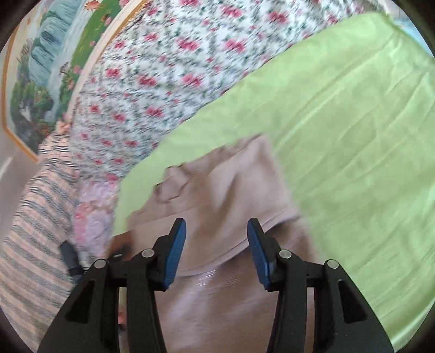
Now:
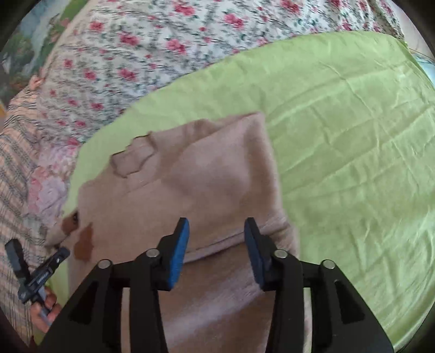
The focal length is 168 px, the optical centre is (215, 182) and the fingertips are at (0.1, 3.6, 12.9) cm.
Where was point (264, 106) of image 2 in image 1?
[279, 121]
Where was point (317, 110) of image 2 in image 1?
[324, 113]
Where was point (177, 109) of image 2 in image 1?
[208, 136]
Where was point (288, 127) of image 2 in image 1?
[303, 135]
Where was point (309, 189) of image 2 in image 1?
[325, 186]
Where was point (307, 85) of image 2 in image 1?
[313, 91]
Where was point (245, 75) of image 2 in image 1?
[259, 95]
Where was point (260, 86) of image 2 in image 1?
[273, 102]
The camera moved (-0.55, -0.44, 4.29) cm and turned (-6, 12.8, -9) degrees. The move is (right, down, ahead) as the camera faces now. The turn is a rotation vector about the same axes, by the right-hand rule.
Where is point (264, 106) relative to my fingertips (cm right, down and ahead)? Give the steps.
In image 1: (279, 121)
Lens distortion: too large to triangulate
Estimated depth: about 22.0 cm
Right of the camera: about 7.1 cm
Down from the camera: about -11.0 cm
Offset = (right, down, depth) - fingertips = (7.1, -11.0, 22.0) - (0.1, 3.6, 12.9) = (7.0, -14.6, 9.1) cm
Between the fingers? no
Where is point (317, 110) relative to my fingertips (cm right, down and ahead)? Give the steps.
In image 1: (324, 113)
Lens distortion: too large to triangulate
Estimated depth: about 18.4 cm
Right of the camera: about 13.9 cm
Down from the camera: about -9.9 cm
Offset = (right, down, depth) - fingertips = (13.9, -9.9, 18.4) - (0.1, 3.6, 12.9) = (13.8, -13.5, 5.5) cm
Between the fingers? no
